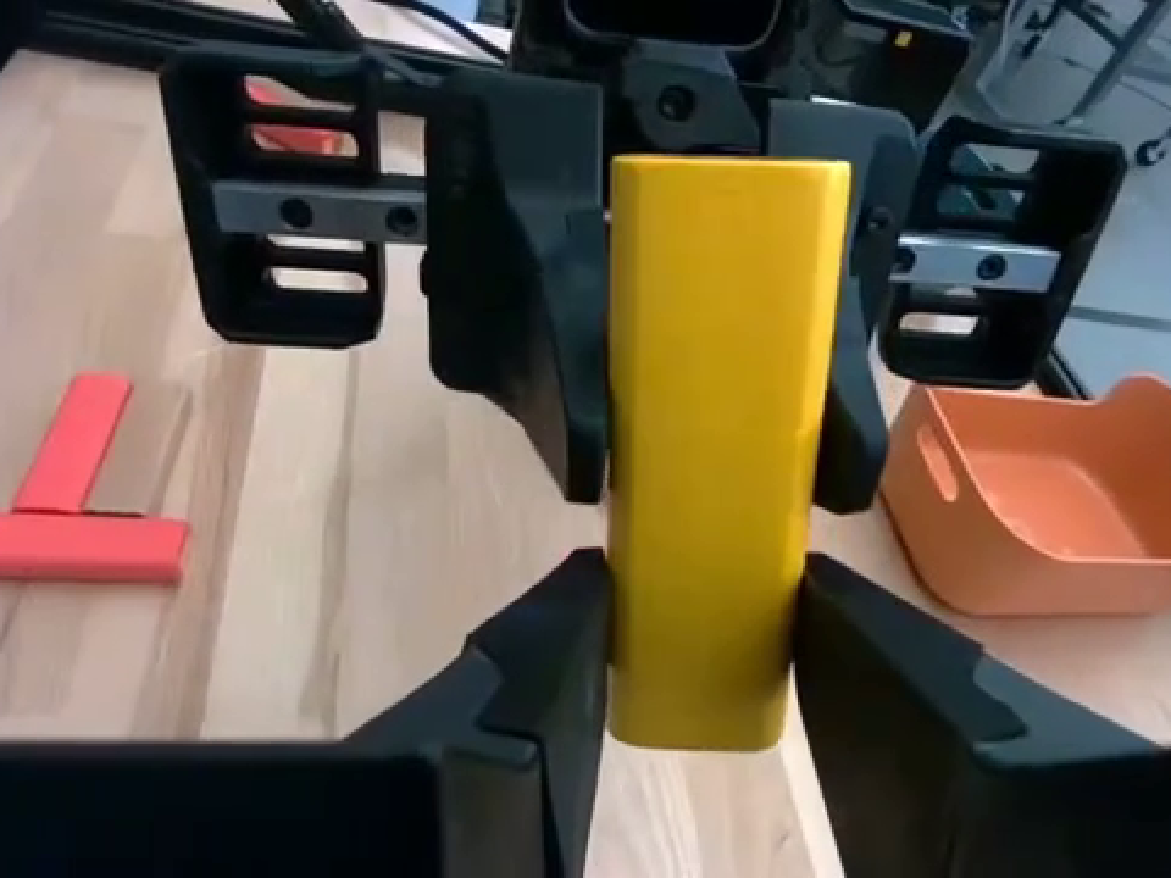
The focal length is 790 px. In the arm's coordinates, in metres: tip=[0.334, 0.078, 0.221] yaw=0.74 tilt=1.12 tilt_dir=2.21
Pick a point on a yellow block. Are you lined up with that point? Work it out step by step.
Yellow block: pixel (730, 440)
Going straight down, the gripper lands at: (703, 577)
Error right in the picture ≈ -0.004 m
Error up in the picture ≈ 0.000 m
Picture right, in the arm's axes = (cos(yaw), sin(yaw)) = (cos(0.74), sin(0.74)) = (0.738, 0.674)
Picture up, in the arm's axes = (-sin(yaw), cos(yaw)) = (-0.674, 0.738)
Move = error right * picture right + error up * picture up = -0.004 * (0.738, 0.674) + 0.000 * (-0.674, 0.738) = (-0.003, -0.003) m
Target = tip + move = (0.334, 0.078) + (-0.003, -0.003) = (0.331, 0.075) m
Distance to move = sqrt((-0.003)^2 + (-0.003)^2) = 0.004 m
Lined up (within 0.02 m)? 0.004 < 0.02, so yes
